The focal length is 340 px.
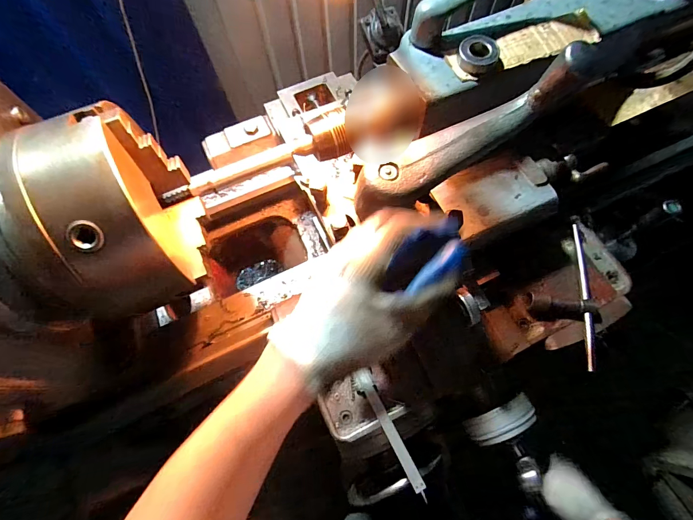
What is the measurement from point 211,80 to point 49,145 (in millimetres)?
902

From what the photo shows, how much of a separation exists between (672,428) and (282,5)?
6.658 ft

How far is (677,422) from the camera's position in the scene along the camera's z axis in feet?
4.039

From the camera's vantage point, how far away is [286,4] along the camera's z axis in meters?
1.170

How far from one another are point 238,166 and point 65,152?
6.97 inches

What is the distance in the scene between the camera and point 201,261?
42.3cm

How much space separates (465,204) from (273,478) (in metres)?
1.189

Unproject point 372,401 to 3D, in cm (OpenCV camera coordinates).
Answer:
(3.7, 20.3, 49.3)

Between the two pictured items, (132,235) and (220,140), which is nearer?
(132,235)

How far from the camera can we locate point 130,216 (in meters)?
0.333

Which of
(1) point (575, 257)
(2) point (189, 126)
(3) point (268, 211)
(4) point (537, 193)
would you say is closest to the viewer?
(4) point (537, 193)

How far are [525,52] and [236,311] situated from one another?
0.574m

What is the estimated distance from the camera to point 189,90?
1071mm

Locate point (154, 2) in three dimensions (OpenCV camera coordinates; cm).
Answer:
(-49.2, -66.3, 88.5)

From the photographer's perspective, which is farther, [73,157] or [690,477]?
[690,477]

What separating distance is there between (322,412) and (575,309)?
402 mm

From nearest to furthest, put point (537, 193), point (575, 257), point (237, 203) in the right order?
point (537, 193)
point (575, 257)
point (237, 203)

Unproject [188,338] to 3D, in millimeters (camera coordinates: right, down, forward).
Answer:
(-295, 147, 641)

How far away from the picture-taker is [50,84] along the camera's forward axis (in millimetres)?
909

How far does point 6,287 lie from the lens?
363 mm

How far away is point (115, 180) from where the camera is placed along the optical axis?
322mm

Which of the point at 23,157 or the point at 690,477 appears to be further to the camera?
the point at 690,477

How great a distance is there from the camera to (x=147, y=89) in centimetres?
100.8
